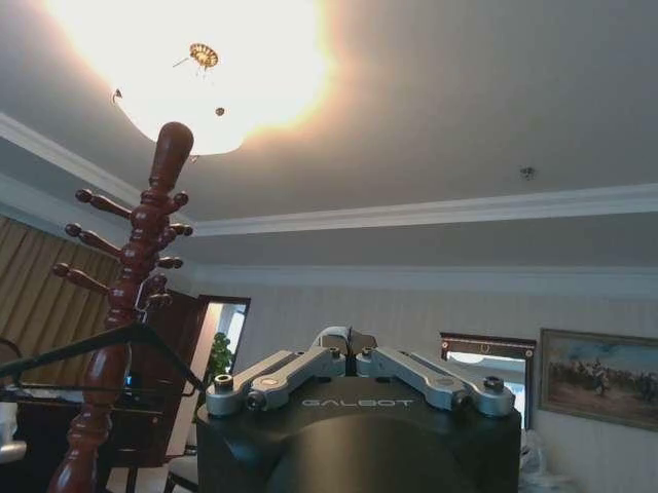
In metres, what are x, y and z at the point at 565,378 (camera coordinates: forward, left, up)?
(2.905, -1.761, -0.935)

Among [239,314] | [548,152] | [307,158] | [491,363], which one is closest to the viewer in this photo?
[548,152]

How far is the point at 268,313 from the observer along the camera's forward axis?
4586 mm

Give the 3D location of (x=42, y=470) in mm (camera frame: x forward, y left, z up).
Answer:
(2716, 1910, -1502)

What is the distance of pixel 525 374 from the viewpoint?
301.2 centimetres

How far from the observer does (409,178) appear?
8.564ft

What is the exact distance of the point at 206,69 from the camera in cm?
195.3

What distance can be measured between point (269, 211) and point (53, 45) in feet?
6.25

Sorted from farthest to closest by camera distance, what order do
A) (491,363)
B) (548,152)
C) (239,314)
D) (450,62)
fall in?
(239,314), (491,363), (548,152), (450,62)

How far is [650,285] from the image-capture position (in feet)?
9.37

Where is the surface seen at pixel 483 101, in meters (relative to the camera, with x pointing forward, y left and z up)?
(1.846, -0.737, 0.689)

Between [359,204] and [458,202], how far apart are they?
739mm

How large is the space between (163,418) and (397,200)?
12.549 feet

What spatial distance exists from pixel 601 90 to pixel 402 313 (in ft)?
8.14

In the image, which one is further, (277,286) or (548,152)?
(277,286)

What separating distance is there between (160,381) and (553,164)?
429.4 centimetres

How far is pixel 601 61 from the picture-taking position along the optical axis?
1528 millimetres

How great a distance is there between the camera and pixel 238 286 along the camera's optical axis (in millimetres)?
5019

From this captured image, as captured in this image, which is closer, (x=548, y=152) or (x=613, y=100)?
(x=613, y=100)

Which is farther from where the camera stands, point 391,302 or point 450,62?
point 391,302

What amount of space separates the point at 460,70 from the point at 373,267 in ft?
8.37

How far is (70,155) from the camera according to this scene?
3.22 metres

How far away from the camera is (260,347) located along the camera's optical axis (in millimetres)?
4457
